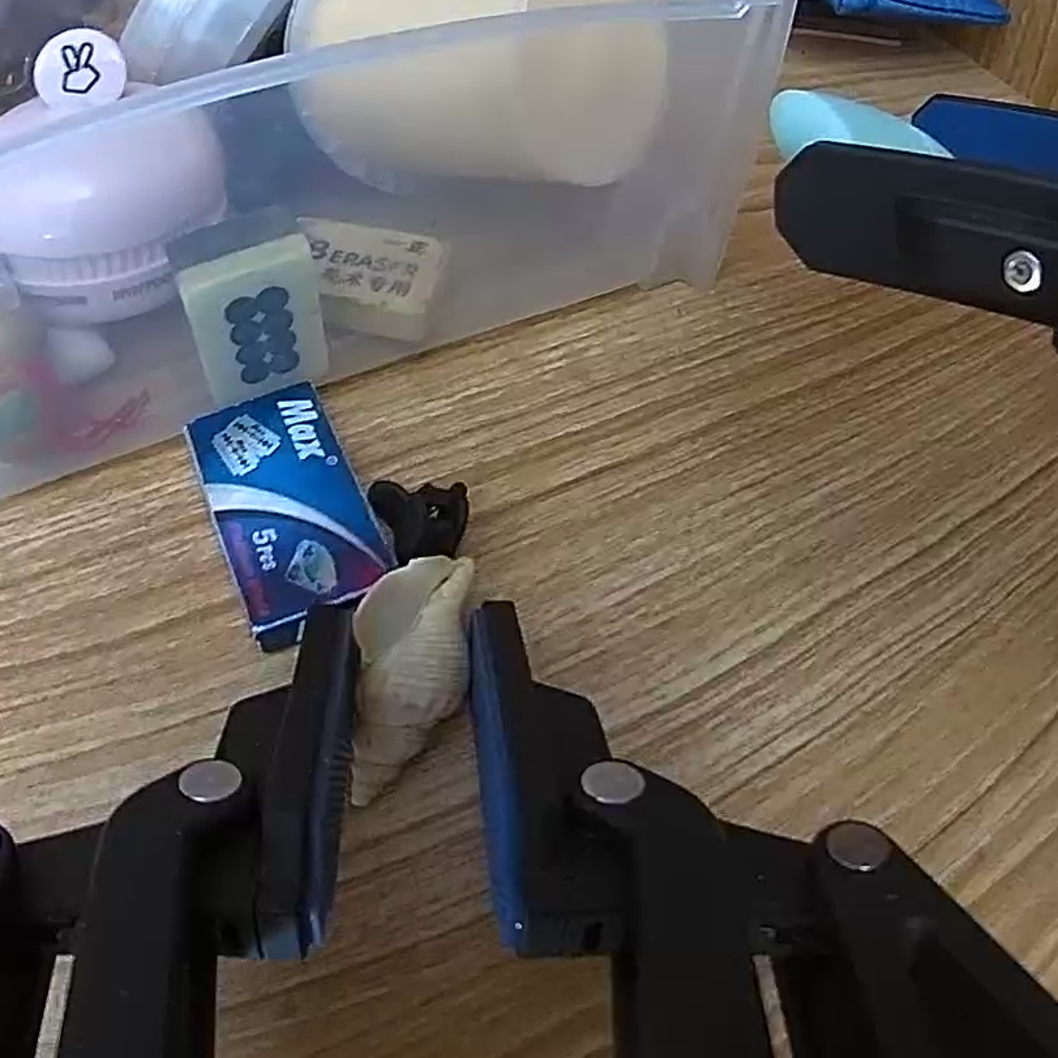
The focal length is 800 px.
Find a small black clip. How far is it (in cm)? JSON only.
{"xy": [424, 510], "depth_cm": 13.9}
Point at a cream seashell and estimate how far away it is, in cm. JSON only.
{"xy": [407, 645], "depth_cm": 11.6}
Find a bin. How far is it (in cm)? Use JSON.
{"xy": [732, 13], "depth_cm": 12.3}
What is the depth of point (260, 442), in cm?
14.8
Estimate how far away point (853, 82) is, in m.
0.264
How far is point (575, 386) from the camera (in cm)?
16.6
